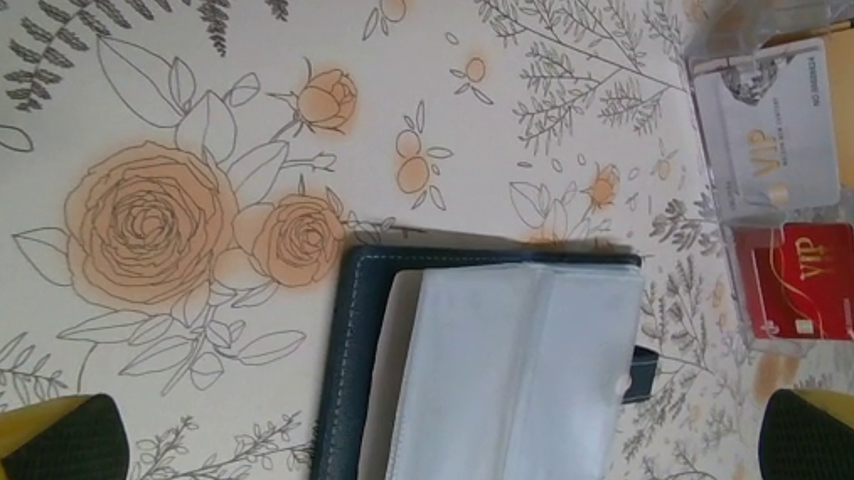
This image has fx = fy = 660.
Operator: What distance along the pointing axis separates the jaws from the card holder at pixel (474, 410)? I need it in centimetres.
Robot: 9.9
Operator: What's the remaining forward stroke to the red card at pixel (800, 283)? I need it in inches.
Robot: 9.0
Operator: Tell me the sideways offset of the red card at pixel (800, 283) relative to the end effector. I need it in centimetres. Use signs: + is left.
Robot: -20.1
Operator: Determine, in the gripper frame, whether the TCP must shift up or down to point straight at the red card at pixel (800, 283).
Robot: down
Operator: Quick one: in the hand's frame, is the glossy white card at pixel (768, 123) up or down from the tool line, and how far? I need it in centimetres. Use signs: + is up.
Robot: -3.7
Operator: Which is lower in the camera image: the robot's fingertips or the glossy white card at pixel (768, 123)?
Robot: the robot's fingertips
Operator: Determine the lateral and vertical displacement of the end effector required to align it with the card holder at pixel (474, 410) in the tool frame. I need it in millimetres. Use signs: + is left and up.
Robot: (-13, -96)
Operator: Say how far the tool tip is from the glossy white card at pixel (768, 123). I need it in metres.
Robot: 0.274
